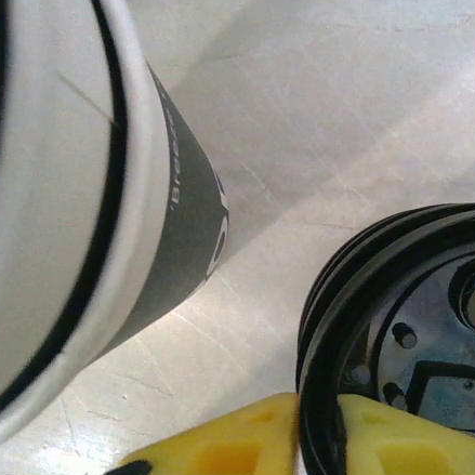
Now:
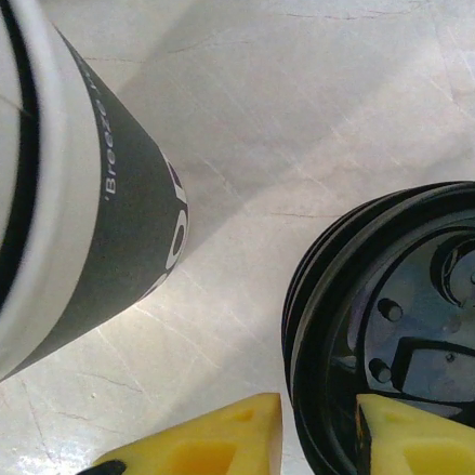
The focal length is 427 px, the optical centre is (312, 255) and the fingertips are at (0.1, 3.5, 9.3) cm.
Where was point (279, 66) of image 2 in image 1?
[325, 76]
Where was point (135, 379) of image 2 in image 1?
[167, 383]
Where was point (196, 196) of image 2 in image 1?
[236, 202]
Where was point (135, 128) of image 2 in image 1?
[190, 136]
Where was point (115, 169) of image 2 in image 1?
[179, 178]
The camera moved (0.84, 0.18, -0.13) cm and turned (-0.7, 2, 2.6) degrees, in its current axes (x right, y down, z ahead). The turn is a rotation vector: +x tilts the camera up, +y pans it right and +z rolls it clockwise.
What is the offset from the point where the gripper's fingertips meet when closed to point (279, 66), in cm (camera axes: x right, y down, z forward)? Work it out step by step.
Match in image 1: (325, 76)
Lens distortion: small
Corrected for the turn = (325, 76) rotated by (0.7, -2, -2.6) degrees = (302, 70)
Shift in x = 302 − 279 = 23 px
Pixels from centre = 302 − 312 = -10 px
Depth = (focal length × move right − pixels from centre × move ahead) ÷ shift = (427 × 0.84 − (-10) × (-0.13)) ÷ 23 = (358.68 − 1.3) ÷ 23 = 357.38 ÷ 23 = 15.5 cm
Right of the camera = (x − centre x) × depth ÷ focal length = (279 − 312) × 15.5 ÷ 427 = -1.2 cm
Down from the camera = (y − centre y) × depth ÷ focal length = (66 − 255) × 15.5 ÷ 427 = -6.9 cm
Offset = (right, down, depth) − fingertips = (-1.2, -6.9, 15.5) − (0.1, 3.5, 9.3) = (-1.3, -10.4, 6.2) cm
Between the fingers? no
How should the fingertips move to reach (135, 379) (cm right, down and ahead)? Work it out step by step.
Match in image 1: (167, 383)
Lens distortion: small
Corrected for the turn = (167, 383) rotated by (0.7, -2, -2.6) degrees = (157, 386)
Shift in x = 157 − 135 = 22 px
Pixels from centre = 157 − 312 = -155 px
Depth = (focal length × move right − pixels from centre × move ahead) ÷ shift = (427 × 0.84 − (-155) × (-0.13)) ÷ 22 = (358.68 − 20.15) ÷ 22 = 338.53 ÷ 22 = 15.4 cm
Right of the camera = (x − centre x) × depth ÷ focal length = (135 − 312) × 15.4 ÷ 427 = -6.4 cm
Down from the camera = (y − centre y) × depth ÷ focal length = (379 − 255) × 15.4 ÷ 427 = 4.5 cm
Offset = (right, down, depth) − fingertips = (-6.4, 4.5, 15.4) − (0.1, 3.5, 9.3) = (-6.5, 1.0, 6.1) cm
Between the fingers? no
